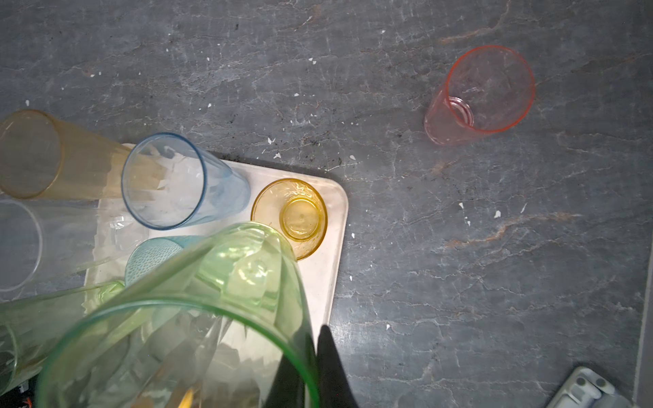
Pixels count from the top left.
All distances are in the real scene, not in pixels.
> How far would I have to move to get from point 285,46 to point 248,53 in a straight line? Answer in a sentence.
In the real scene, point 285,46 and point 248,53 are separated by 5.8 cm, point to point.
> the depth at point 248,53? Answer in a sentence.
The distance from the camera to point 248,53 is 35.2 cm.
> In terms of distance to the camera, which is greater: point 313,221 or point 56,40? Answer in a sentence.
In this photo, of point 313,221 and point 56,40, the more distant one is point 56,40.
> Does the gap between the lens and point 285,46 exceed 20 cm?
Yes.
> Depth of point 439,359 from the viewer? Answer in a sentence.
From the look of it, point 439,359 is 31.2 cm from the camera.
